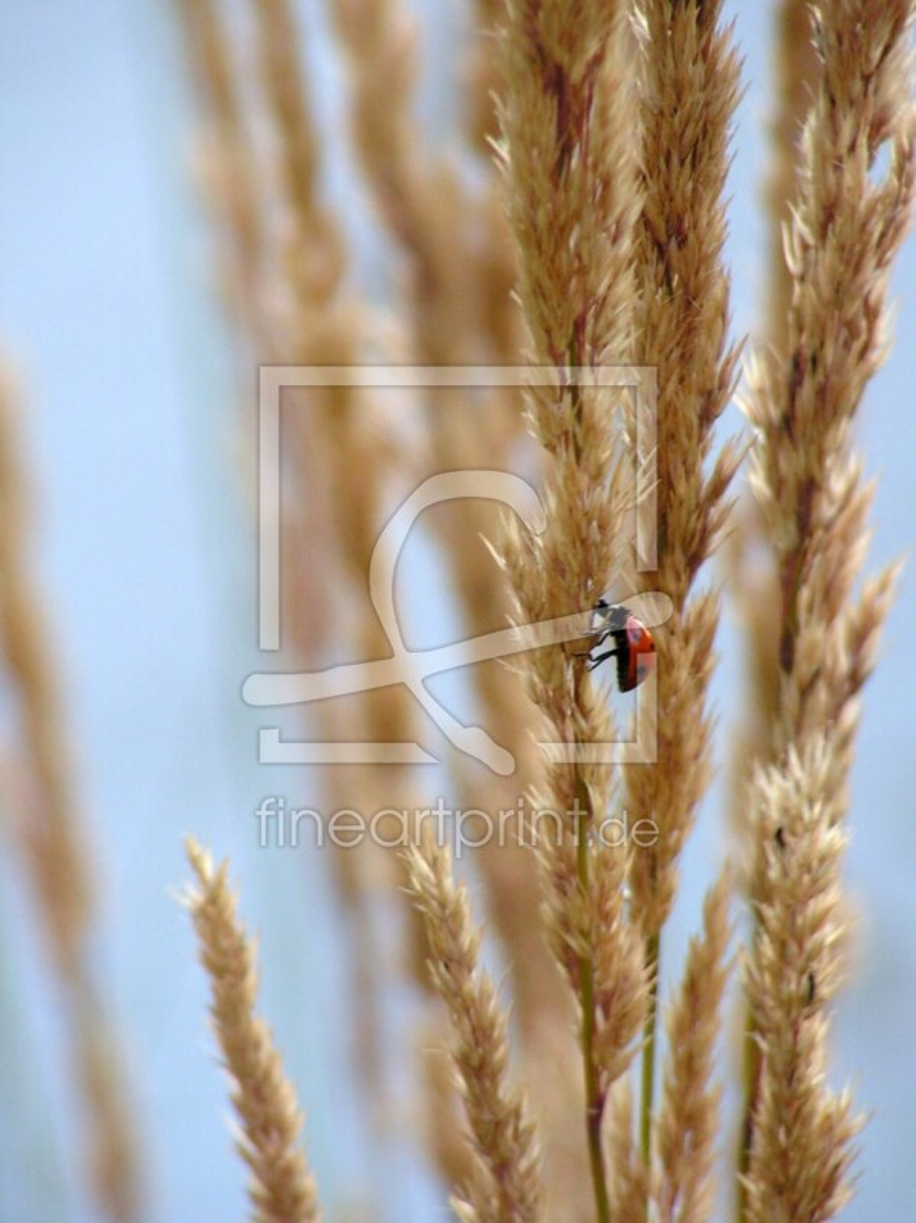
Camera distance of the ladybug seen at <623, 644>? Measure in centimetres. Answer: 17 centimetres from the camera.
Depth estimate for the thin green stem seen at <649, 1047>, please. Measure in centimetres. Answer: Maybe 17 centimetres.
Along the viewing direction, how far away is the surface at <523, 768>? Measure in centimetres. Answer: Around 22 centimetres.
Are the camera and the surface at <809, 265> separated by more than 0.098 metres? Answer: yes
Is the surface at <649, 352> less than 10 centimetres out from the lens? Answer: no
